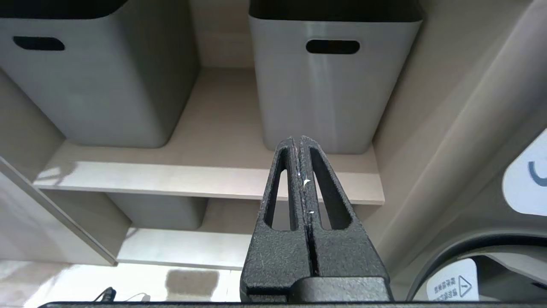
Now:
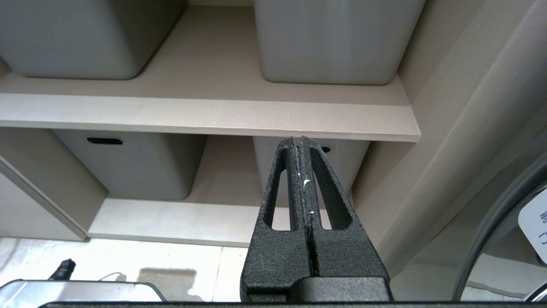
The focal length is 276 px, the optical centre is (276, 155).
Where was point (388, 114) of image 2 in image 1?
[361, 181]
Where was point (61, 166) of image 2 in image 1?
[98, 206]
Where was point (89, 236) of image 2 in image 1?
[117, 261]
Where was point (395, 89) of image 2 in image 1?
[369, 158]
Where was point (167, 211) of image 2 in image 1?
[182, 239]
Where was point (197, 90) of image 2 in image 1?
[214, 157]
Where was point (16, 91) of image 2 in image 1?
[73, 159]
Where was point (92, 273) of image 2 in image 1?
[121, 293]
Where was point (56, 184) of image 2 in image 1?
[94, 222]
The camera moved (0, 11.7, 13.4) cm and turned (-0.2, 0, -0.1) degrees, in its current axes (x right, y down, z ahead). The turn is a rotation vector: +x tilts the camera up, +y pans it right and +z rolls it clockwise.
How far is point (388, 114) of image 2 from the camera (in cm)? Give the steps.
In image 1: (361, 181)
Lens distortion: small
Corrected for the turn = (361, 181) rotated by (0.2, 0, 0.1) degrees = (361, 180)
Disparity in y = 180 - 114 = 66 px
Pixels from centre = 180 - 155 = 25 px
Depth = (focal length * move down - pixels from centre * move ahead) / disparity = (276 * 11.7 - 25 * 13.4) / 66 = (3229.2 - 335) / 66 = 2894.2 / 66 = 43.9 cm
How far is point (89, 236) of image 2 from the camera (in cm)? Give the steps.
In image 1: (117, 261)
Lens distortion: small
Corrected for the turn = (117, 261) rotated by (0.2, 0, 0.1) degrees = (117, 260)
Disparity in x = 117 - 89 = 28 px
Pixels from centre = 117 - 276 = -159 px
Depth = (focal length * move right - pixels from centre * move ahead) / disparity = (276 * 0 - (-159) * 13.4) / 28 = (0 - (-2130.6)) / 28 = 2130.6 / 28 = 76.1 cm
